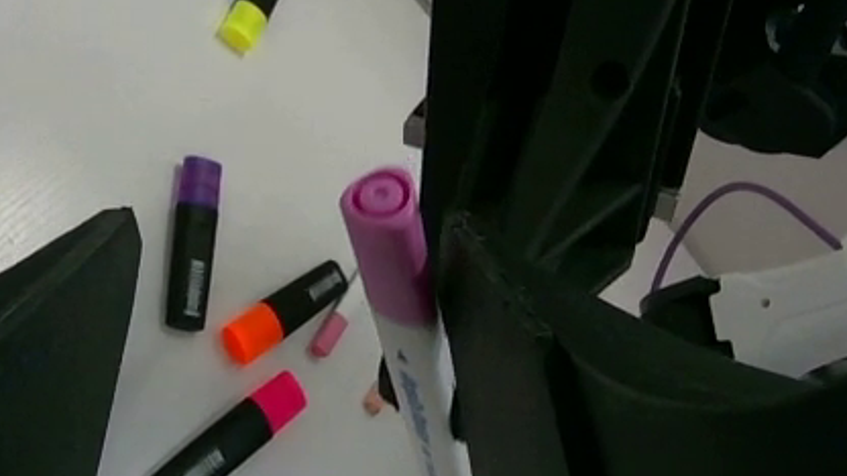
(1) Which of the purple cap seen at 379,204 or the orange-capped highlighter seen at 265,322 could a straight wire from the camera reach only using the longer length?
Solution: The orange-capped highlighter.
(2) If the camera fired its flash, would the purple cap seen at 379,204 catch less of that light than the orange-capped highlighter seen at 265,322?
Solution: No.
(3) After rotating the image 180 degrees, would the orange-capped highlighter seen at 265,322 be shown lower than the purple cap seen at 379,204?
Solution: No.
